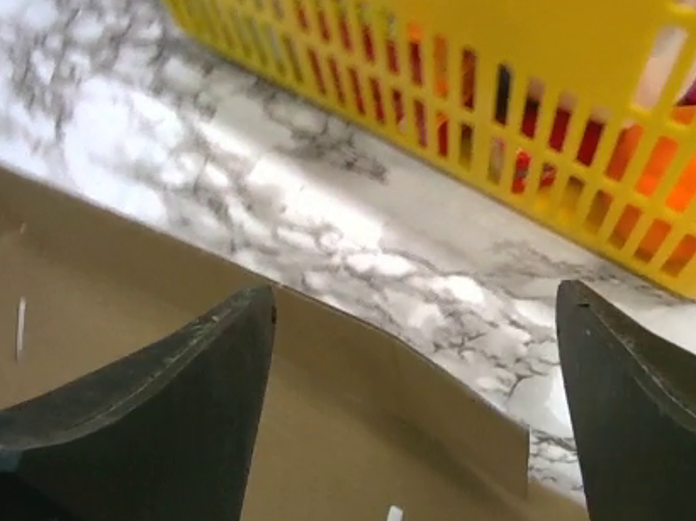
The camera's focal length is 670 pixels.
Which way should the basket @ (632, 16) be pushed to move it toward the nearest side edge of the photo, right or left?
=> right
Splitting the image down the middle and listing items per half, on which half's list, right or left, does the basket @ (632, 16) not appear?
=> left
